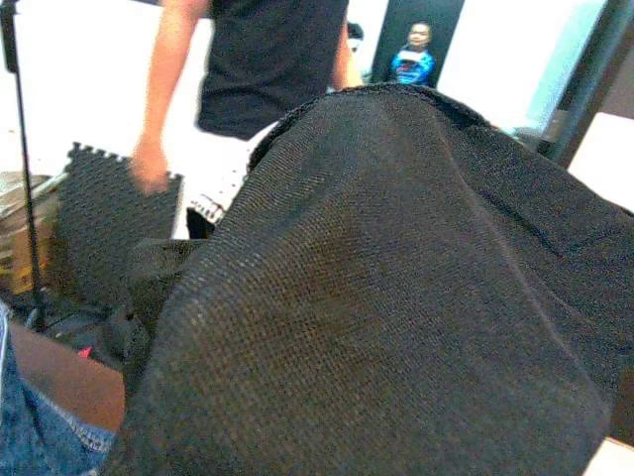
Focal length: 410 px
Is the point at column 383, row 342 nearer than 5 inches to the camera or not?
yep
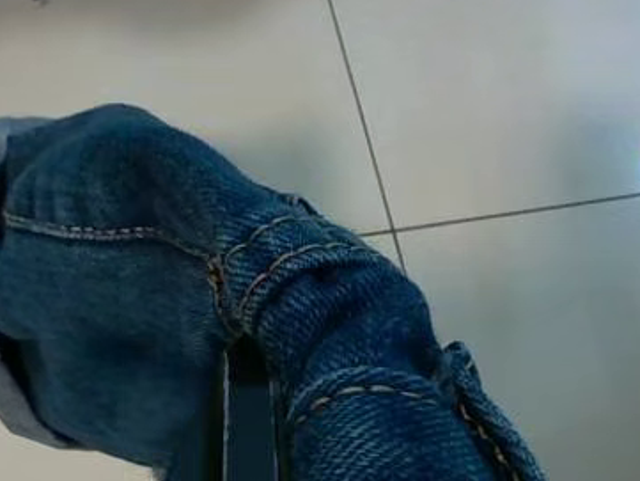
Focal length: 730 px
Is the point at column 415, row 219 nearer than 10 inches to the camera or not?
nope
